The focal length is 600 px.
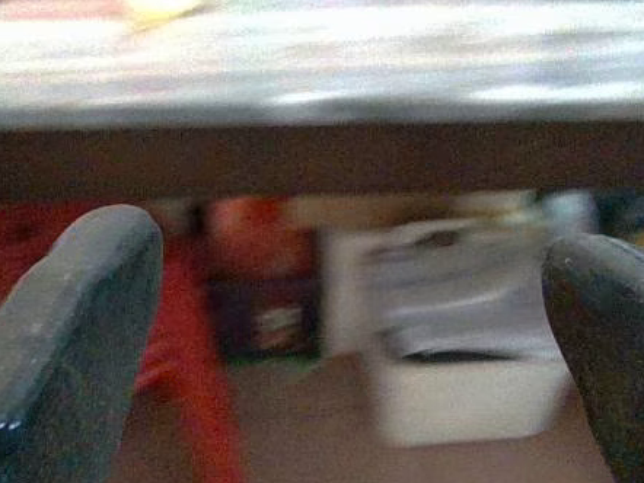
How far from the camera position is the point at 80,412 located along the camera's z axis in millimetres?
70

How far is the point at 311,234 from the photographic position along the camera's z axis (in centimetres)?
105.6

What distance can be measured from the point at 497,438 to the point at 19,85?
91.8 cm

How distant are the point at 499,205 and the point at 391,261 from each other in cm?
24.9

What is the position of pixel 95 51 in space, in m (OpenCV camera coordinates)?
(-0.196, -0.165, 0.501)

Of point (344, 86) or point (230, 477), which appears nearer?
point (344, 86)

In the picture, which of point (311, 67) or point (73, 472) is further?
point (311, 67)

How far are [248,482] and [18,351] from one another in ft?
3.171

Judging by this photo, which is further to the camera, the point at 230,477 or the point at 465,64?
the point at 230,477

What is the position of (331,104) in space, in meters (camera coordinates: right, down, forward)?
(0.007, -0.095, 0.405)

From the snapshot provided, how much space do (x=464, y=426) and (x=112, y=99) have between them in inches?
32.04

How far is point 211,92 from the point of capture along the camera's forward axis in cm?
41.7

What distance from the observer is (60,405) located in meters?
0.064

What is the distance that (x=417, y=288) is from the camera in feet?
3.075

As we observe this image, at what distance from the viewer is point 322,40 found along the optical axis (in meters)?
0.541

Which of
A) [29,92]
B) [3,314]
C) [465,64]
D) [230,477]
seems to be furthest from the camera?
[230,477]

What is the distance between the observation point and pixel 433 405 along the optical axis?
94.8cm

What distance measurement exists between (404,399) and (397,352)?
106 millimetres

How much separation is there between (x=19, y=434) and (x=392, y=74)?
1.421ft

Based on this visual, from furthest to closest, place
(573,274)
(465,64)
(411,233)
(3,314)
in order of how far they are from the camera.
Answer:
(411,233) → (465,64) → (573,274) → (3,314)

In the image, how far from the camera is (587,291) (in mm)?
90

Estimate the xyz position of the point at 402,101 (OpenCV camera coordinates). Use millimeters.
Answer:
(57, -99, 411)

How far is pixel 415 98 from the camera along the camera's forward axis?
16.27 inches
